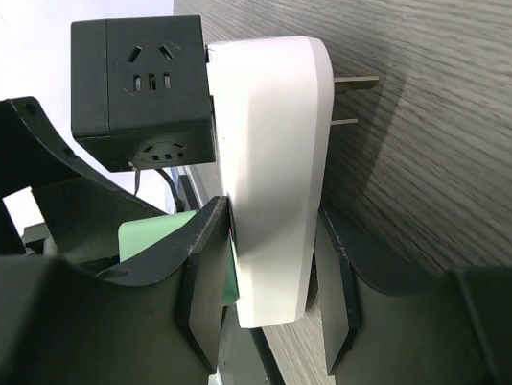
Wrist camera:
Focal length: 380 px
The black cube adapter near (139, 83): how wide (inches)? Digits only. 2.3
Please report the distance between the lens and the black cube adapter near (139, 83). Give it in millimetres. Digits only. 164
